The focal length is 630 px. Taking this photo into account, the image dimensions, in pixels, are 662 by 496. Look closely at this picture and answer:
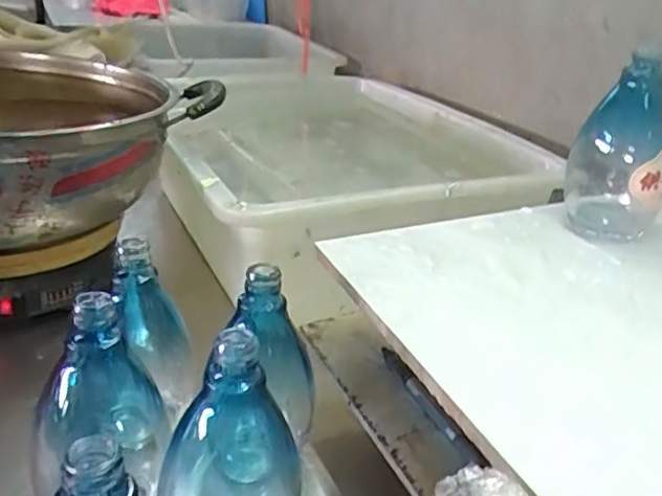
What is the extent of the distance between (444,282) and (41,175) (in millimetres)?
306

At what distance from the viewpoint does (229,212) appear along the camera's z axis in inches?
19.57

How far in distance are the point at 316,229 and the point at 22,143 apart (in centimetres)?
22.8

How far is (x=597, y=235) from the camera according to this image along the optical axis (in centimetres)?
50.9

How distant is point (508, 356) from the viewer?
1.202 ft

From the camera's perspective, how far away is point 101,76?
762 millimetres

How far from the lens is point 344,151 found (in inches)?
32.94

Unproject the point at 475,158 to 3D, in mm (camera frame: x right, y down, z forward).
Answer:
(173, -107, 753)

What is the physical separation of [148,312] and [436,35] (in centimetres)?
73.5

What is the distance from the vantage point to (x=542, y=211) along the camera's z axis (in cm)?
53.5

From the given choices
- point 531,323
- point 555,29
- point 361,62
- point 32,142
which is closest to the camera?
point 531,323

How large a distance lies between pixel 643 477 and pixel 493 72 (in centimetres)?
72.6

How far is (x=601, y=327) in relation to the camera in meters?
0.386

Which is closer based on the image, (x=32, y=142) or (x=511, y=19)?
(x=32, y=142)

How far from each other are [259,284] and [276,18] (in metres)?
1.749

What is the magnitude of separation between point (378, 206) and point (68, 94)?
17.67 inches

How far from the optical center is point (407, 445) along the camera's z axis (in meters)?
0.381

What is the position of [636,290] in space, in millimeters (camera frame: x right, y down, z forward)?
(206, 29, 419)

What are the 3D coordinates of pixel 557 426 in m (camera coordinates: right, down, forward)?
(0.116, 0.091, 0.319)

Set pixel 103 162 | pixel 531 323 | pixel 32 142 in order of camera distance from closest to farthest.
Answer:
pixel 531 323, pixel 32 142, pixel 103 162

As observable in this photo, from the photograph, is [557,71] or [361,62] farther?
[361,62]

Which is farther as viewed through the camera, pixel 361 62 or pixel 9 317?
pixel 361 62

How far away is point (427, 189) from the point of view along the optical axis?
22.01 inches
